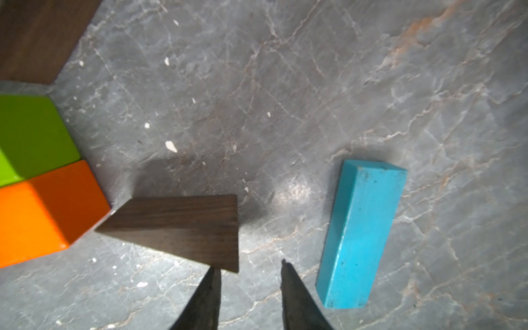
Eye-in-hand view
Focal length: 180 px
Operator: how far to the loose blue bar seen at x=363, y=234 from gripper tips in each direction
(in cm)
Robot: 6.2 centimetres right, 0.7 centimetres up, 1.7 centimetres forward
